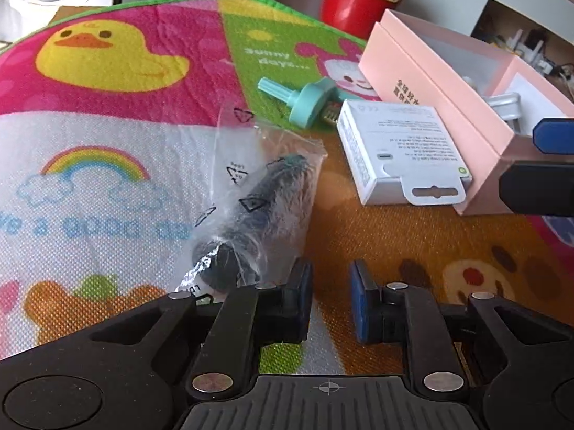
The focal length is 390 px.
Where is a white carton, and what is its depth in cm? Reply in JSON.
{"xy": [403, 158], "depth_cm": 23.1}
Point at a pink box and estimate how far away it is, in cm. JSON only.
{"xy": [411, 61], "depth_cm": 30.5}
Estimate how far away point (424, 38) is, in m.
0.378
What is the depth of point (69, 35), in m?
0.259
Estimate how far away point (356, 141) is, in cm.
23.6
